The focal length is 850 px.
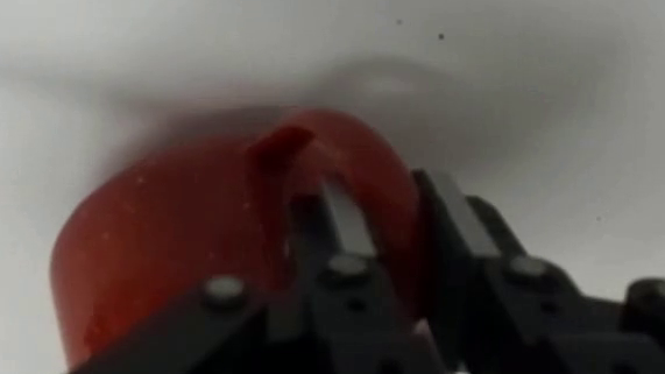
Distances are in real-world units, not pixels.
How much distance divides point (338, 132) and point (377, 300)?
59 millimetres

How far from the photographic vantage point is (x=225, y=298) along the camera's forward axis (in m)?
0.118

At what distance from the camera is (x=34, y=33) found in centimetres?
18.2

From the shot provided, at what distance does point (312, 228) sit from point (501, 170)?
96 millimetres

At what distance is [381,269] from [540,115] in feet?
0.352

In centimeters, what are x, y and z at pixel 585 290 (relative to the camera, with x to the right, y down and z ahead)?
(7.7, 3.2, 27.7)

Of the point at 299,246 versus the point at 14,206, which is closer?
the point at 299,246

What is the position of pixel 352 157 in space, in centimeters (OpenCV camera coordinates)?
(0.4, -0.6, 16.9)

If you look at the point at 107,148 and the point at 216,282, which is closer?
the point at 216,282

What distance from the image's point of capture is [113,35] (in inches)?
7.33

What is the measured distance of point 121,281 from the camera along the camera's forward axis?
16.5cm

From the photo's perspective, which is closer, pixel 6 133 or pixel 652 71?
pixel 6 133

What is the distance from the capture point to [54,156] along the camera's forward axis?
0.676 ft

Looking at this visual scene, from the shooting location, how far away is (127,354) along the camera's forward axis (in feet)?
0.349

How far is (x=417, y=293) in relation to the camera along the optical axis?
0.505ft

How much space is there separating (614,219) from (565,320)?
14.4 cm

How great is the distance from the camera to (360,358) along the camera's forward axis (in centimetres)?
10.3

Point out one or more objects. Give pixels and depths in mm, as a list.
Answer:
- orange cup (158, 237): 168 mm
